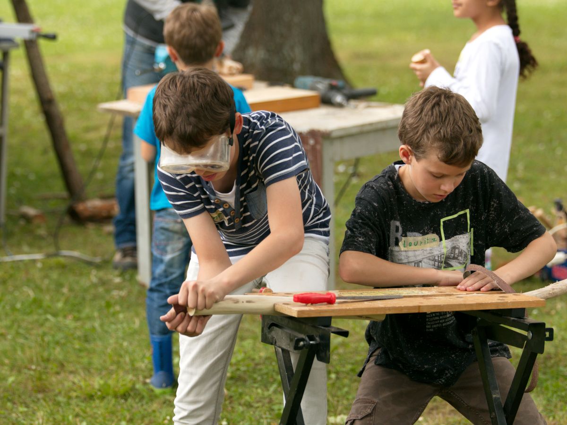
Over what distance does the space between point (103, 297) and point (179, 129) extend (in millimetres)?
5515

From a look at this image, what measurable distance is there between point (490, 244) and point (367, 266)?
1.85ft

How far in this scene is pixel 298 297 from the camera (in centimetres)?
393

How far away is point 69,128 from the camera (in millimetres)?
19484

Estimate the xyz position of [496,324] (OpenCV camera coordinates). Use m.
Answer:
(0.60, 0.32, 4.26)

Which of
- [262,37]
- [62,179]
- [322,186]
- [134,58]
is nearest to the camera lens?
[322,186]

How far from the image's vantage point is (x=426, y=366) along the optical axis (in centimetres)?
479

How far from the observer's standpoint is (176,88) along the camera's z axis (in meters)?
4.37

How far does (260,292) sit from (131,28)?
20.1ft

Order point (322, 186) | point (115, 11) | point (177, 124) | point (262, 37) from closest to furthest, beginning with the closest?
point (177, 124), point (322, 186), point (262, 37), point (115, 11)

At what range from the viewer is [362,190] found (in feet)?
15.9

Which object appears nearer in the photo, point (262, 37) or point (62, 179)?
point (62, 179)

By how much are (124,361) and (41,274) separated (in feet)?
8.93

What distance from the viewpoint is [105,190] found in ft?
48.5

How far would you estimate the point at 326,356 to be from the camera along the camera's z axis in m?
3.78

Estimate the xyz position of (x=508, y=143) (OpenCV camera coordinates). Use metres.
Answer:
(1.15, -0.35, 7.62)

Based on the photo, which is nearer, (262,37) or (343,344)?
(343,344)

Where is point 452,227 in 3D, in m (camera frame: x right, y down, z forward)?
(0.55, 0.05, 4.85)

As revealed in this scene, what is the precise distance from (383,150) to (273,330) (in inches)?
185

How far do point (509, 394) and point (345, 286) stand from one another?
579 cm

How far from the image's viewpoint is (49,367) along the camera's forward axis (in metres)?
7.62

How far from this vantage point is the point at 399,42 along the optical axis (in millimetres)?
32031
